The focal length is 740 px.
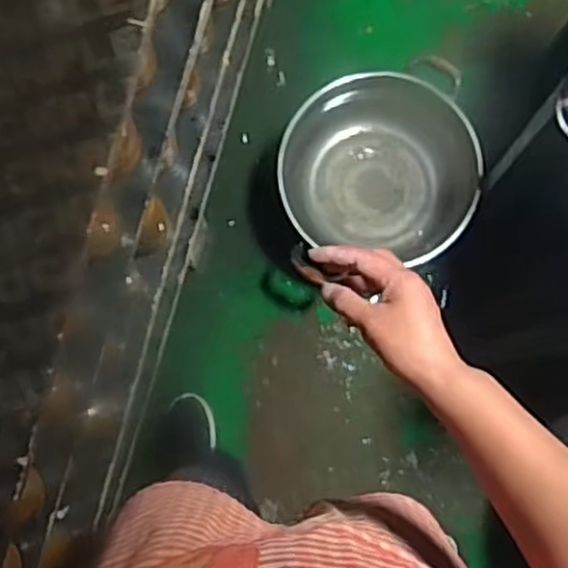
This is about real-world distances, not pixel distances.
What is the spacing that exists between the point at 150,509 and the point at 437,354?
1.087 ft

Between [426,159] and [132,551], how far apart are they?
88.7 cm

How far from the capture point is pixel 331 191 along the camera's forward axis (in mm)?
1297

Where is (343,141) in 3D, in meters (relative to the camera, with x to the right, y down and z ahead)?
(0.107, -0.254, 1.336)

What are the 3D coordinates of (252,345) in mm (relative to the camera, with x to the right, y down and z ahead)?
(-59, 118, 1374)

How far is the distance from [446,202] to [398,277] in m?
0.771

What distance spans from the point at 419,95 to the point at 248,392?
0.607 metres

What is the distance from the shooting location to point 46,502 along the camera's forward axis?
0.844m

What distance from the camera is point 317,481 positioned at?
1334mm

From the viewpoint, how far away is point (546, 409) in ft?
3.996

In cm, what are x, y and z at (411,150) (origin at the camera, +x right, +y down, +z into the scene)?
(22.4, -23.1, 130.8)

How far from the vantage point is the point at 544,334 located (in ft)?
3.889

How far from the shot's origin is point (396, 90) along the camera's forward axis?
4.257ft

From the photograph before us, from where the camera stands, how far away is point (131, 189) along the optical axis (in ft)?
2.945

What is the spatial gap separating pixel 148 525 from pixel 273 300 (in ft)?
2.442

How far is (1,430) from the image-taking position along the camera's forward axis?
661 mm

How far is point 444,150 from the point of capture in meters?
1.260
